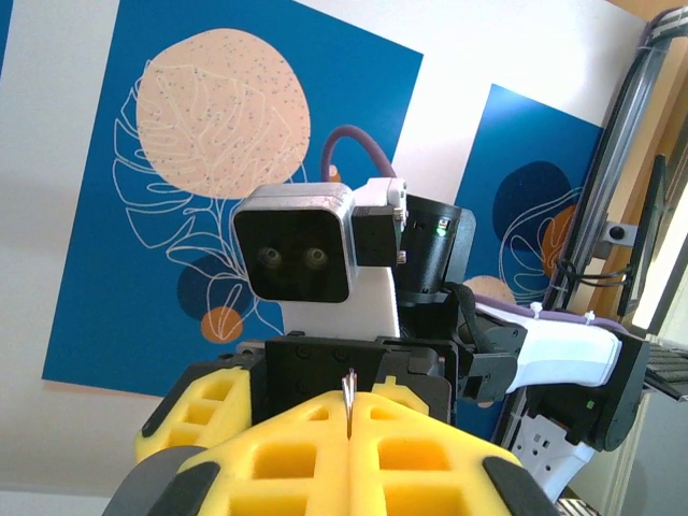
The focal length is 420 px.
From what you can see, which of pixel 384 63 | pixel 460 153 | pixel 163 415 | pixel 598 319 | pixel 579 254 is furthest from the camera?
pixel 579 254

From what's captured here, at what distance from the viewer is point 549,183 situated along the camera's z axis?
0.734 meters

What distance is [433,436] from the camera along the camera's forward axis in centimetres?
7.1

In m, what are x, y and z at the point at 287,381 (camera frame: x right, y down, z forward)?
(-0.023, 0.050, 0.170)

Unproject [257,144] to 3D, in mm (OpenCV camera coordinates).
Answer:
(-126, -163, 612)

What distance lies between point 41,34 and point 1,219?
0.798 ft

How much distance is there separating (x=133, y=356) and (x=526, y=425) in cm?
54.4

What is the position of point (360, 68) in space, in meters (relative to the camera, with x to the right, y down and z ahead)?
(0.024, -0.280, 0.624)

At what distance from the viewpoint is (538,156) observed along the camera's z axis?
71.8cm

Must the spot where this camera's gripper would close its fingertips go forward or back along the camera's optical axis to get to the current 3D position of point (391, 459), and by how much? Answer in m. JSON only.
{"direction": "back", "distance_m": 0.022}

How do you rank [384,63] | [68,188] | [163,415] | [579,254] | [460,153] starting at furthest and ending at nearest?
[579,254], [460,153], [384,63], [68,188], [163,415]

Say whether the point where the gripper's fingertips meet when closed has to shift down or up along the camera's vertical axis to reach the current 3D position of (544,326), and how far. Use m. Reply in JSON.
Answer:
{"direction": "down", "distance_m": 0.024}

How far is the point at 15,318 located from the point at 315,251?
627 millimetres

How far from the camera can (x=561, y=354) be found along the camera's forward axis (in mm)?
366

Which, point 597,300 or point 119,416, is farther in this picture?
point 597,300

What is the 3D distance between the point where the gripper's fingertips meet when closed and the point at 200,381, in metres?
0.077

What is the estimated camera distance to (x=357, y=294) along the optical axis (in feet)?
0.561

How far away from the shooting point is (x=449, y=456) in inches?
2.60

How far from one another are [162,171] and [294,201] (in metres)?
0.511

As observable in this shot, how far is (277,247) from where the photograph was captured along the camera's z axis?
15.5cm

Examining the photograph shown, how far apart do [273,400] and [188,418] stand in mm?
41

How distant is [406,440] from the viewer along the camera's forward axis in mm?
71

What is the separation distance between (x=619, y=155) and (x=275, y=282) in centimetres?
76.7

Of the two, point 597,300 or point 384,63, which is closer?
point 384,63

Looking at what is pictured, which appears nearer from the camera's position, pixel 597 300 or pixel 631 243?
pixel 631 243

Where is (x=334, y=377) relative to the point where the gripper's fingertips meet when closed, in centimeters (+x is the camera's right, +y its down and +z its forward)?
(-0.5, 1.2, 7.2)

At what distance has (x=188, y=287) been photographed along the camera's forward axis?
0.628 meters
